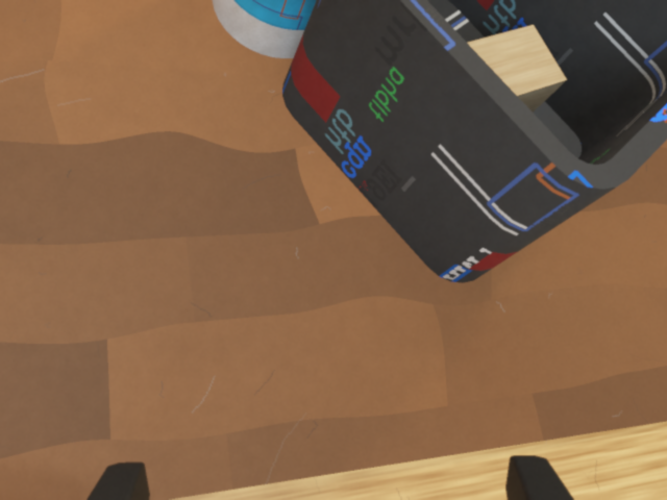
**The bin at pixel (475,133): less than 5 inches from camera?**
No

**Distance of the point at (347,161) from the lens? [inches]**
As far as I can tell, the point at (347,161) is 8.5 inches from the camera.

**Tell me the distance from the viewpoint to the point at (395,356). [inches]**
The distance from the camera to the point at (395,356) is 8.1 inches.

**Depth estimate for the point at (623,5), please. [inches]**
The z-distance from the camera to the point at (623,5) is 8.3 inches.

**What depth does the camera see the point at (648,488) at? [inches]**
In this image, the depth of the point at (648,488) is roughly 8.5 inches.

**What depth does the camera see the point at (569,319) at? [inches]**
The camera depth at the point at (569,319) is 9.0 inches.

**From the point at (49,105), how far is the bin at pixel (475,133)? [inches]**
In the real scene, the point at (49,105) and the bin at pixel (475,133) are separated by 4.8 inches, point to point.

